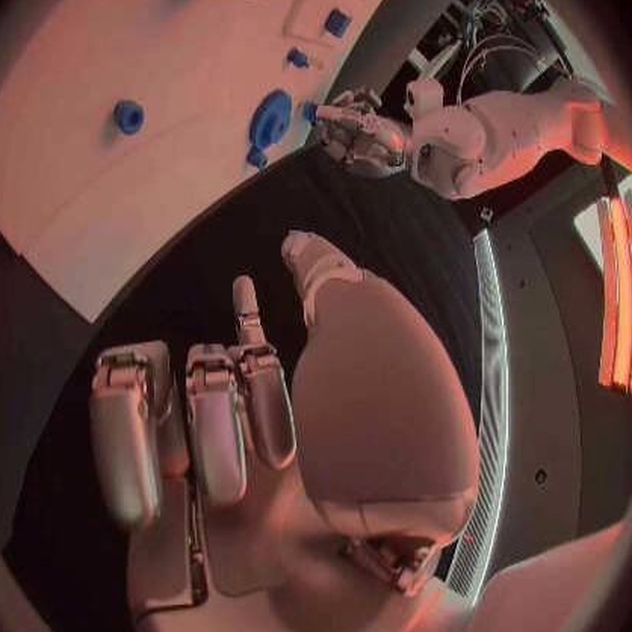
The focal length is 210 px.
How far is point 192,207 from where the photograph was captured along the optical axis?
18.5 cm

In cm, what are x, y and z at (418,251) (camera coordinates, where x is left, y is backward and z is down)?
(-64.0, -116.3, -32.3)

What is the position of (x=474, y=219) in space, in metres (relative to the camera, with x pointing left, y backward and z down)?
(-2.061, -2.090, -1.002)

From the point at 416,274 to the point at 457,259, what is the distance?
2.567ft

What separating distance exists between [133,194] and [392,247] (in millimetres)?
1099

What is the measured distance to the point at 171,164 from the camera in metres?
0.118

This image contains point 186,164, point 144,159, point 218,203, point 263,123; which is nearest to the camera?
point 144,159

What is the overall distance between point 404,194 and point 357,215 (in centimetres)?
68.6

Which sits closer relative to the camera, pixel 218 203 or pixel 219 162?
pixel 219 162

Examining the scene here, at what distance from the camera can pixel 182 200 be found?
16.0cm

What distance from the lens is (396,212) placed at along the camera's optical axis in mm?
1179

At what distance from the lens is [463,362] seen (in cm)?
108.6

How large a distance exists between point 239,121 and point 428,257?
1345mm

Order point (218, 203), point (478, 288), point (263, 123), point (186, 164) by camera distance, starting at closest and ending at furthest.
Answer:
point (186, 164) < point (263, 123) < point (218, 203) < point (478, 288)

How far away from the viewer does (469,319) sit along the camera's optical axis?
1.285 m

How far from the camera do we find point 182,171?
5.30 inches

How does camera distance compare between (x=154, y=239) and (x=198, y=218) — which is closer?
(x=154, y=239)

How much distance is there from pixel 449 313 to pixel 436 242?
476 millimetres

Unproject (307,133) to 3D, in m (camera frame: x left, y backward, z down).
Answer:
(0.011, -0.314, -0.266)

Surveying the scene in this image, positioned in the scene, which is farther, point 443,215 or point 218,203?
point 443,215

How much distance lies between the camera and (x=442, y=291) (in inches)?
46.42

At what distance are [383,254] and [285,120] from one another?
0.859 meters

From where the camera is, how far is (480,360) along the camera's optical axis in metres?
1.216
